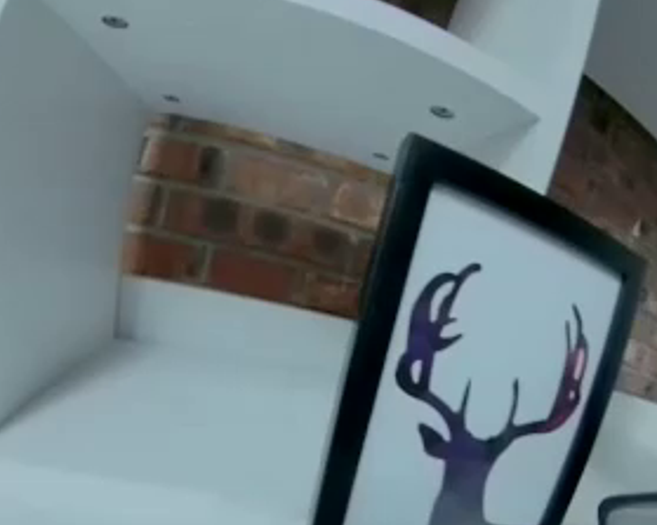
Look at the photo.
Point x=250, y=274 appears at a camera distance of 46.3cm.
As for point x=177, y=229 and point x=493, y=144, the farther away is point x=177, y=229.
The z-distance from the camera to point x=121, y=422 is 21.1cm.
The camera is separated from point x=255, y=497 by 16.9cm.
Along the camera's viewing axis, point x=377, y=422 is 13.6cm out.
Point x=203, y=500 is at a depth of 15.8cm.
